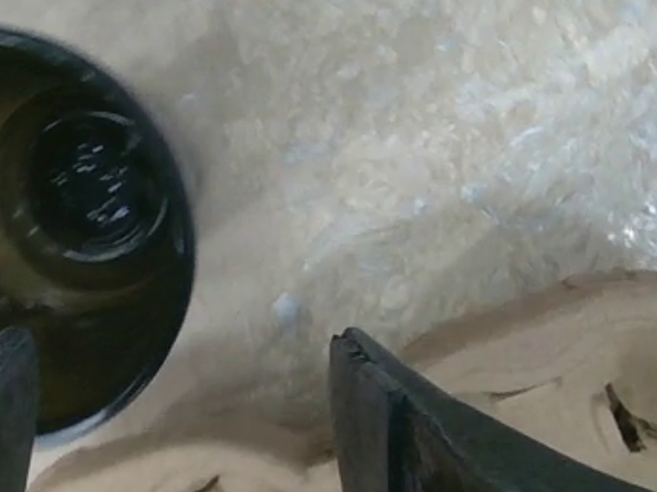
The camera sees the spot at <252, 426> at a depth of 21.7 cm.
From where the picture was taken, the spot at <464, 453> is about 9.1 cm away.
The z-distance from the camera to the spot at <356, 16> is 24.7 cm.
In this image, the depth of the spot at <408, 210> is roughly 25.8 cm.
